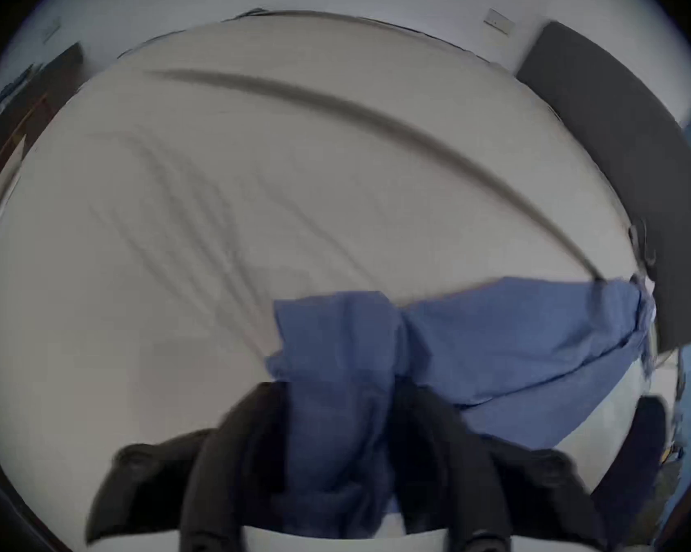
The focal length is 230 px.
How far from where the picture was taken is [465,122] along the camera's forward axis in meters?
0.243

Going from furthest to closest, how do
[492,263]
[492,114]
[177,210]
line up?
[492,114] > [492,263] > [177,210]

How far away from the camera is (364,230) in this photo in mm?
149

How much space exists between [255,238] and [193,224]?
4.8 cm

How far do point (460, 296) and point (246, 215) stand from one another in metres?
0.156

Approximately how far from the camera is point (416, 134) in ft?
0.662

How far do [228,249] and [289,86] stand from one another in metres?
0.215

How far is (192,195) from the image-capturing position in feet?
0.452

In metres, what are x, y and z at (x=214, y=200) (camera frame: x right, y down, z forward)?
(-0.091, -0.053, 0.140)

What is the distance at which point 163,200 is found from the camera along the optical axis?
13.2cm

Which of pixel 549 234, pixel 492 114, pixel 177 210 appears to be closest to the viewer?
pixel 177 210

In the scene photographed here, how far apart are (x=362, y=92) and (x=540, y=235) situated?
0.260 meters

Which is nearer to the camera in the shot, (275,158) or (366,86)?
(275,158)

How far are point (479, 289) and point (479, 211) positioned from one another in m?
0.074

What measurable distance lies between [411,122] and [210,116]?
0.689 feet

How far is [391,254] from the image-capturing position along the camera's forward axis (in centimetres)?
14.7

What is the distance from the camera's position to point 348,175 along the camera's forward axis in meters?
0.164

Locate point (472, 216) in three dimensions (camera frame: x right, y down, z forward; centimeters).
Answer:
(10.7, -5.0, 17.4)

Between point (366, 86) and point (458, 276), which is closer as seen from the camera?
point (458, 276)

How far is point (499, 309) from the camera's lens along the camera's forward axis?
151mm

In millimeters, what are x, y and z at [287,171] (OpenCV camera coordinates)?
(-43, -76, 156)

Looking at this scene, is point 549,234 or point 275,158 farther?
point 549,234

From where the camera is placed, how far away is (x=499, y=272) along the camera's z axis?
0.161 m
